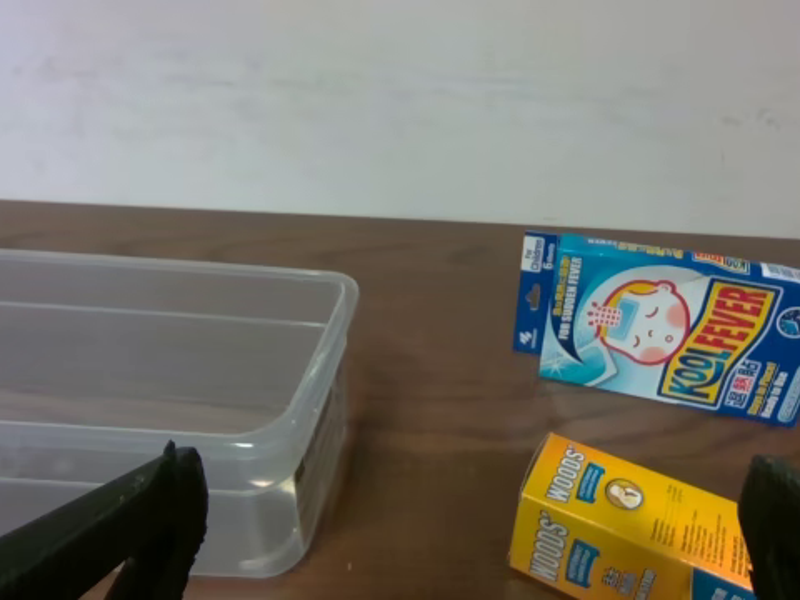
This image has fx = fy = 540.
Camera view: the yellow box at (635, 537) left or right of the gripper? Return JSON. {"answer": "right"}
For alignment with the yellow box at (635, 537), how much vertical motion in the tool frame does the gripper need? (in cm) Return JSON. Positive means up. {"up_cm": -10.4}
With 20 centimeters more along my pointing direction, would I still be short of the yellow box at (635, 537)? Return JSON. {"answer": false}
